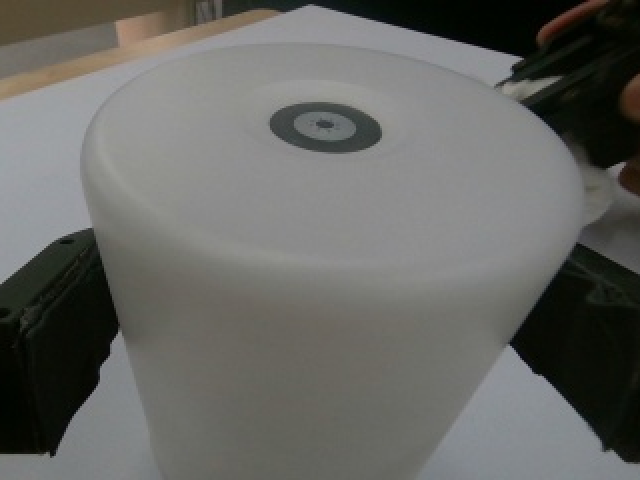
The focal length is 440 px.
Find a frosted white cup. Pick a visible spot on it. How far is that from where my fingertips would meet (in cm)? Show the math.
Where the fingertips would meet: pixel (298, 269), depth: about 11.4 cm
Frosted white cup: pixel (331, 275), depth: about 4.7 cm
Forward = object depth - fingertip depth = 4.7 - 11.4 = -6.7 cm
Right of the fingertips: about -0.2 cm
Down from the fingertips: about -0.4 cm
Straight-line distance = sqrt(forward^2 + right^2 + down^2) = sqrt((-6.7)^2 + (-0.2)^2 + (-0.4)^2) = 6.7 cm
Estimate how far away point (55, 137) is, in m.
0.302
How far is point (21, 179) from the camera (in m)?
0.264
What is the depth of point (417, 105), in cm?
7.4
